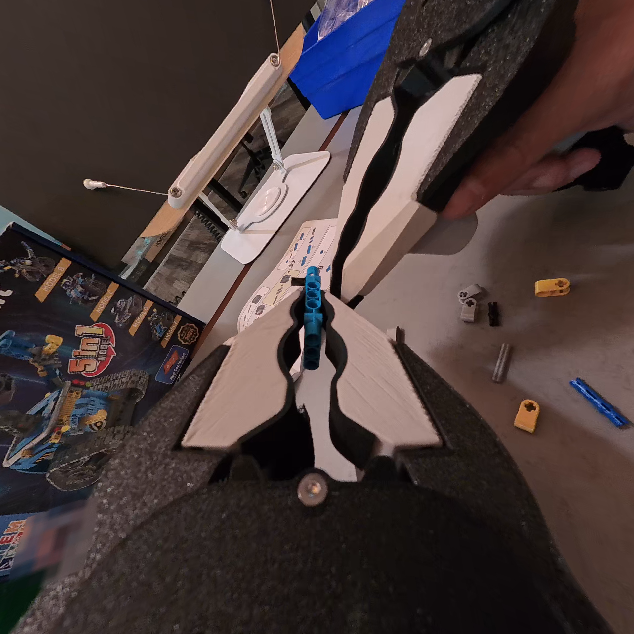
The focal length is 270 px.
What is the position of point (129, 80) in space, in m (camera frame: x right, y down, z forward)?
(-0.200, -0.252, 0.283)

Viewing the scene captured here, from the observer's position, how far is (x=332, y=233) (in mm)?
318

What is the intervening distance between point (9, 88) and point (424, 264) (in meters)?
0.432

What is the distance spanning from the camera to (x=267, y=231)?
0.425 meters

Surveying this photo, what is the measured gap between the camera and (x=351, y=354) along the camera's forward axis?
9.1 centimetres

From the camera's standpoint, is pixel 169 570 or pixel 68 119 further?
pixel 68 119

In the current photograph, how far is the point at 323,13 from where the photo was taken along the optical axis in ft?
1.367

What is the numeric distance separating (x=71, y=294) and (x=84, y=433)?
0.527ft

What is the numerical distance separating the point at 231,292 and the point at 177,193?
150 millimetres

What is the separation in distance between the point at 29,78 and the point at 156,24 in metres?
0.137

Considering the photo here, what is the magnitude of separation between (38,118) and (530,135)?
0.422 meters

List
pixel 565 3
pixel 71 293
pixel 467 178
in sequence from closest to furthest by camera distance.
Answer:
pixel 565 3 → pixel 467 178 → pixel 71 293

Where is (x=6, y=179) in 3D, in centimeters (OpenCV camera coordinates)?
(-31.9, -14.2, 27.3)

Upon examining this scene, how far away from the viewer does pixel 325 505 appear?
1.99 inches

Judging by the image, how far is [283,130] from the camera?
2.873 metres

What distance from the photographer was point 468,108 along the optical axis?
87mm

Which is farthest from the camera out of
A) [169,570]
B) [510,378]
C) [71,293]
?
[71,293]

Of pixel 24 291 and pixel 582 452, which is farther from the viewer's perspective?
pixel 24 291

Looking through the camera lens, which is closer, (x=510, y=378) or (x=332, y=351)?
(x=332, y=351)

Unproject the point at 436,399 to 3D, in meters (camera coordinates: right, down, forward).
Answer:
(0.034, 0.023, 0.075)

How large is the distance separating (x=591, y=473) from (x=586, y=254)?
0.120 m

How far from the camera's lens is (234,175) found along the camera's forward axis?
3041 millimetres

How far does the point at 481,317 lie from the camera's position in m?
0.178
